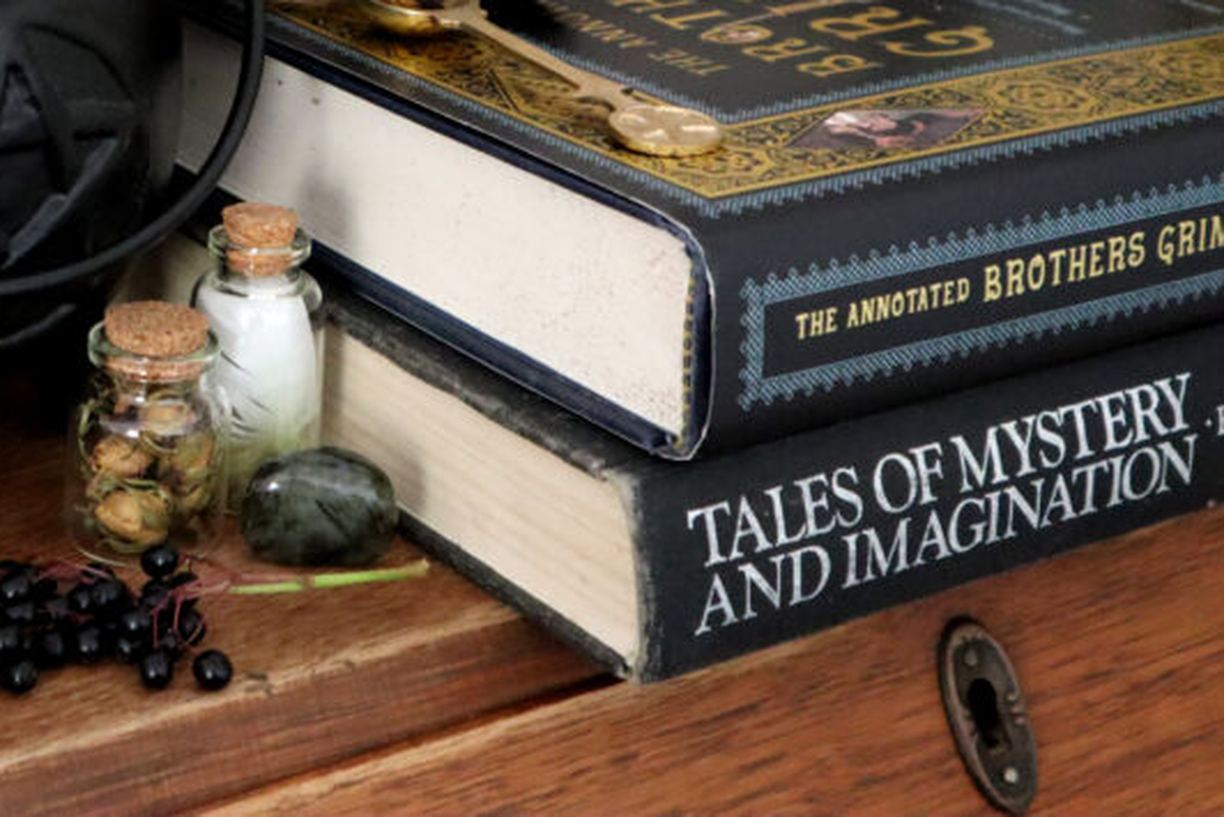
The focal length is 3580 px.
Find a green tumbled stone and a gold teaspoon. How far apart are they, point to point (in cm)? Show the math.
Green tumbled stone: pixel (320, 509), depth ≈ 70.4 cm
Gold teaspoon: pixel (622, 104), depth ≈ 72.7 cm
Offset in the image plane ≈ 10.1 cm
Depth offset = 72.7 - 70.4 = 2.3 cm
Total distance = √(offset in the image plane² + depth offset²) = √(10.1² + 2.3²) = 10.4 cm
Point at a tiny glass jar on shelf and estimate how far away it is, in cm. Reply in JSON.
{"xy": [261, 341], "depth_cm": 72.8}
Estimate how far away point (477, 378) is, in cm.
71.1
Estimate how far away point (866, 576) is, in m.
0.701
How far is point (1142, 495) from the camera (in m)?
0.737
